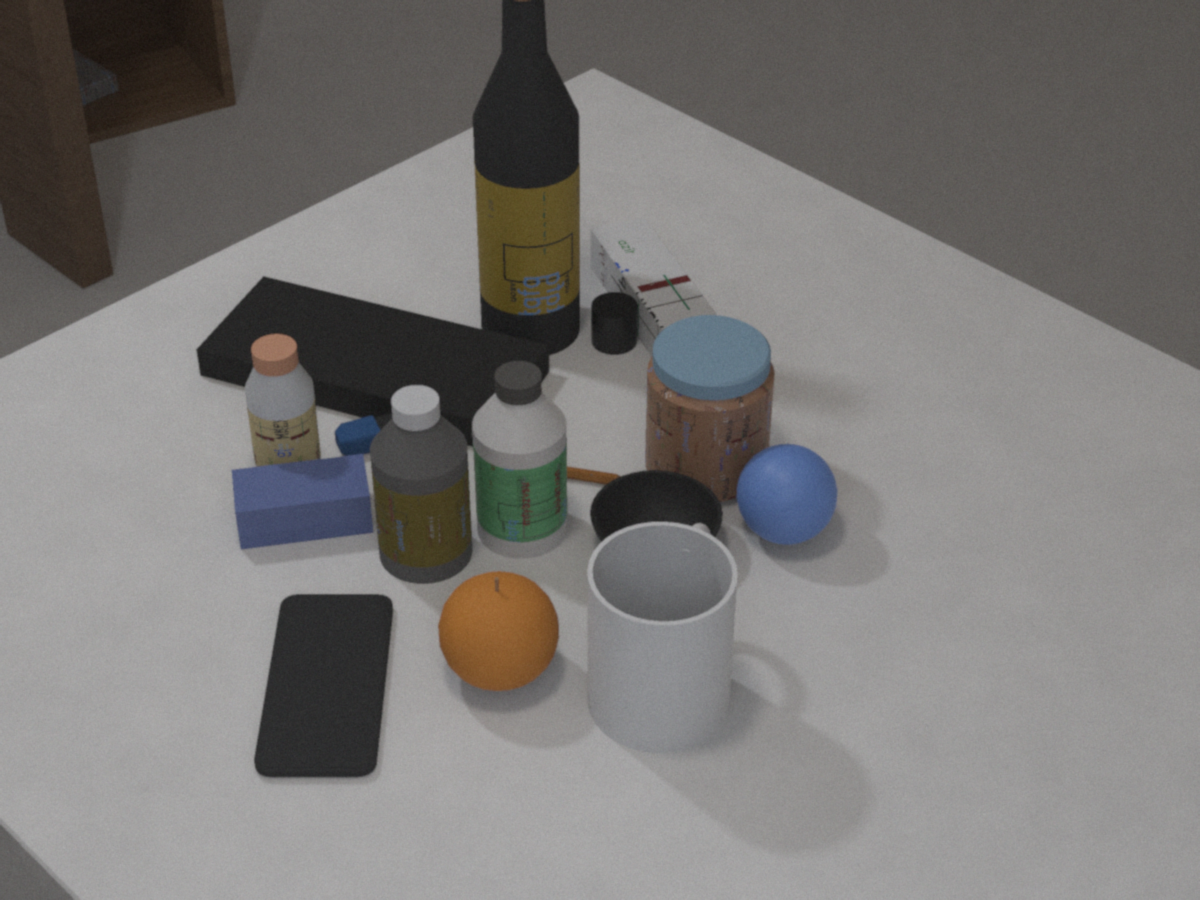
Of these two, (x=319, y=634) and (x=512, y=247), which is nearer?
(x=319, y=634)

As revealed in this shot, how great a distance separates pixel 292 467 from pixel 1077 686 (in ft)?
1.762

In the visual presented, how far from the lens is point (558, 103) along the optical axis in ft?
4.577

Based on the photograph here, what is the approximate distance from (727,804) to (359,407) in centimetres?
43.8

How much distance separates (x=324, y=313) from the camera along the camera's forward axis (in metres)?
1.510

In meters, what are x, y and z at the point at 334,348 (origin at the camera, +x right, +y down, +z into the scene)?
(-0.196, -0.075, 1.476)

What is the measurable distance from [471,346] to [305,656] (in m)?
0.315

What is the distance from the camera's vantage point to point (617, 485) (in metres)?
1.359

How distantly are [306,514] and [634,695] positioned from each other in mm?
286

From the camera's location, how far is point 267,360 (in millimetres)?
1327

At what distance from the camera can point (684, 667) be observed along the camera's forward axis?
3.821 feet

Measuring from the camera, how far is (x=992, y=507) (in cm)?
138.3

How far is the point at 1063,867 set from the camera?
114.4 centimetres

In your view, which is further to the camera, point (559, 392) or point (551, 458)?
point (559, 392)

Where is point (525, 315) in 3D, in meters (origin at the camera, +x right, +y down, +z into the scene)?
(-0.055, -0.100, 1.486)

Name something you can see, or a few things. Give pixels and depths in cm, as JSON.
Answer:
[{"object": "bottle", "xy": [281, 404], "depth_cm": 134.2}, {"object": "plug", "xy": [359, 434], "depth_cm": 141.4}]

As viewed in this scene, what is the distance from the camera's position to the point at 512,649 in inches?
47.44

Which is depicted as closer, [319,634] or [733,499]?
[319,634]
